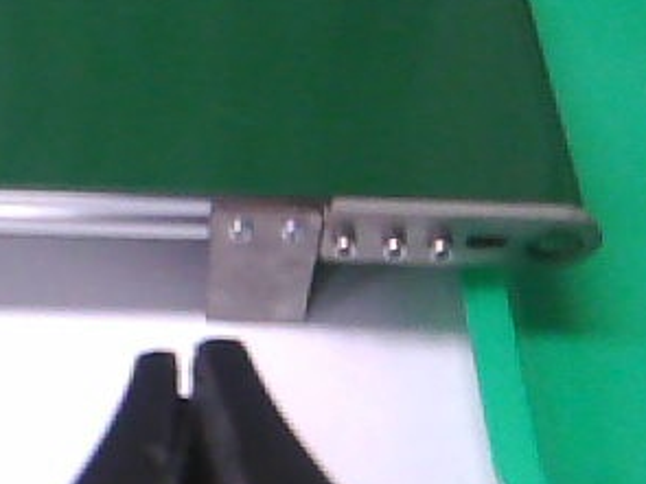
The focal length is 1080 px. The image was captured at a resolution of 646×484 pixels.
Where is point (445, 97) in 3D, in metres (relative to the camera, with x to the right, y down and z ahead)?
(0.038, -0.046, 0.345)

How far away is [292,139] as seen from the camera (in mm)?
328

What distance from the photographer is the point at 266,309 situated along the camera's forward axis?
36.4cm

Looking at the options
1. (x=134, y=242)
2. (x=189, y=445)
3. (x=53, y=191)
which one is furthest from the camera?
(x=134, y=242)

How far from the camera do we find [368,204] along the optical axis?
1.040 feet

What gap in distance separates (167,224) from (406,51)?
9.9 cm

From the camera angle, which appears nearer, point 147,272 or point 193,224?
point 193,224

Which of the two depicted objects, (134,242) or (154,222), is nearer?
(154,222)

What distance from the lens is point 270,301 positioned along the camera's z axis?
1.176 ft

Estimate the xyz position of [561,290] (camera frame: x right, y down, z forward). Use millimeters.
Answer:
(81, 16, 392)

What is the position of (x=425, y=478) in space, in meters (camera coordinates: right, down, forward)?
(0.031, 0.072, 0.351)

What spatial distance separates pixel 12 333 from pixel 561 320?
0.609 ft

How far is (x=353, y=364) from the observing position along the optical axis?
37.0 cm

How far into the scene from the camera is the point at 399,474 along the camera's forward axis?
0.351 meters

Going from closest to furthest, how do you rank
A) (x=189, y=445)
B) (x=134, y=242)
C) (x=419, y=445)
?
(x=189, y=445), (x=419, y=445), (x=134, y=242)

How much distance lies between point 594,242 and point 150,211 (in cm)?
13.1

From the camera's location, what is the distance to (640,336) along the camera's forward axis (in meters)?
0.386

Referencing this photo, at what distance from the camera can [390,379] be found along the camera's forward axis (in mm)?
368

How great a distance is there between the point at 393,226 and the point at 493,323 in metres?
0.051

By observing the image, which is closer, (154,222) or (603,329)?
(154,222)

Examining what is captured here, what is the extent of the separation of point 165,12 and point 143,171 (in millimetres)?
67

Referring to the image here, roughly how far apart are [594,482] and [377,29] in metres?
0.156

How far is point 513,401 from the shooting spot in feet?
1.101
